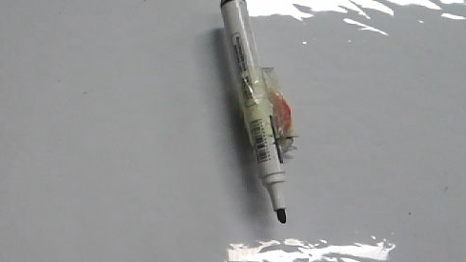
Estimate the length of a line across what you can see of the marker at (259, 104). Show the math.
True size ≈ 1.7 cm
Opposite edges: (241, 109), (271, 102)
Apparent size = √((271 − 241)² + (109 − 102)²) = 31 px
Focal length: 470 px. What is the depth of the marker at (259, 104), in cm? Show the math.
Distance = focal length × true size / apparent size = 470 × 1.7 / 31 = 25.8 cm
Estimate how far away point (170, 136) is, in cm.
28.9
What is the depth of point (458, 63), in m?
0.296
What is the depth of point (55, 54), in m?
0.300
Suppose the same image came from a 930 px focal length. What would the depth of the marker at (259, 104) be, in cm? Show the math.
Distance = focal length × true size / apparent size = 930 × 1.7 / 31 = 51.0 cm
